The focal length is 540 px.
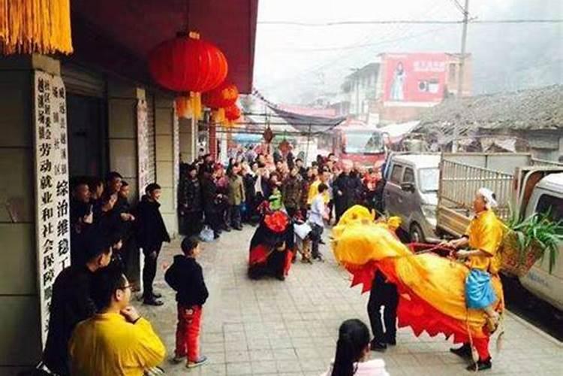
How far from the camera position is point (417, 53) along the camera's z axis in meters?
52.0

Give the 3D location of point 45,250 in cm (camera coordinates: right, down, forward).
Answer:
(-211, 55, 484)

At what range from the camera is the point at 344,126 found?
27.8 metres

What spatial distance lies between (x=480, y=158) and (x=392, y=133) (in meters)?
20.2

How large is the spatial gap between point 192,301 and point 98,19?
10.0 ft

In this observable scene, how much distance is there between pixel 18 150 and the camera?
459 centimetres

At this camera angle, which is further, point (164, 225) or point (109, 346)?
point (164, 225)

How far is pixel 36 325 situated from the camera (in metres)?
4.77

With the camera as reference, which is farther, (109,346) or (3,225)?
(3,225)

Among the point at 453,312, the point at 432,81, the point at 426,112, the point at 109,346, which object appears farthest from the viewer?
the point at 432,81

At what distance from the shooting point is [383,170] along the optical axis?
1445cm

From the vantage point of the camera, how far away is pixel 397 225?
676 cm

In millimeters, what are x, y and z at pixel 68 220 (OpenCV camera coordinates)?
(-2122, 326, 5398)

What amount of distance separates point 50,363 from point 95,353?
103 cm

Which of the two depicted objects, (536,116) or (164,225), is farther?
(536,116)

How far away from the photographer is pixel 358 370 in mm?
3176

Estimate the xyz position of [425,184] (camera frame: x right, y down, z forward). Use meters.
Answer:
(3.05, -0.07, 11.48)

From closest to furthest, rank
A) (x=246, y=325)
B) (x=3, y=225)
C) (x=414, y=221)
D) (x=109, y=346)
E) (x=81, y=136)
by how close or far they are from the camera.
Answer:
(x=109, y=346) < (x=3, y=225) < (x=246, y=325) < (x=81, y=136) < (x=414, y=221)

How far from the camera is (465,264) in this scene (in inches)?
238

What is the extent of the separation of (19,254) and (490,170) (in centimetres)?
775

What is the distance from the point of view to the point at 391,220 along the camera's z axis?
6.75 metres

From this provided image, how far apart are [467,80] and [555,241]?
5044cm

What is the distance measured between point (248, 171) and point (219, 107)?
2645 mm
